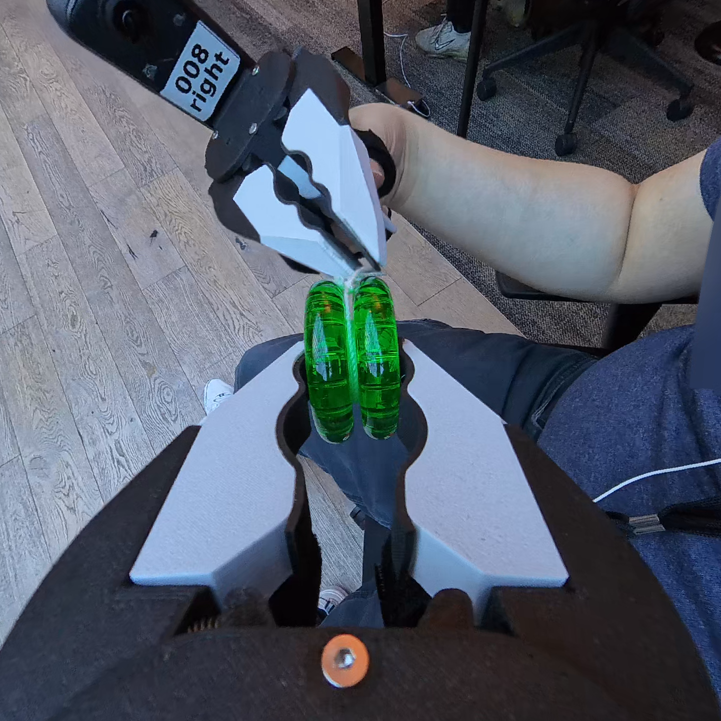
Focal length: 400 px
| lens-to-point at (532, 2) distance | 1.644 m |
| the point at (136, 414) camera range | 1.126 m |
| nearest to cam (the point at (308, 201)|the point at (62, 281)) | the point at (308, 201) |
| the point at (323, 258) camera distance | 0.164 m |
